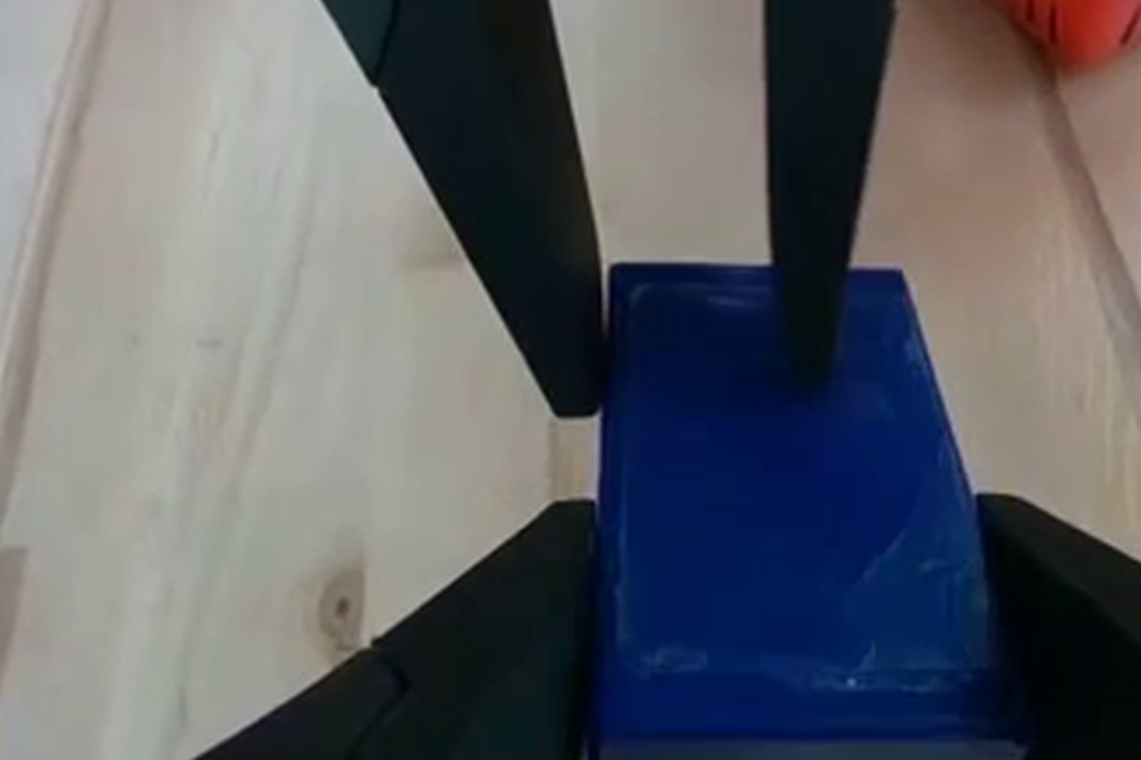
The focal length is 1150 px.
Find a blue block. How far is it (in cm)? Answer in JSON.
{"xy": [803, 691], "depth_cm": 8.7}
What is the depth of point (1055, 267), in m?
0.20
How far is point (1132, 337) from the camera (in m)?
0.20
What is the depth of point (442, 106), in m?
0.10
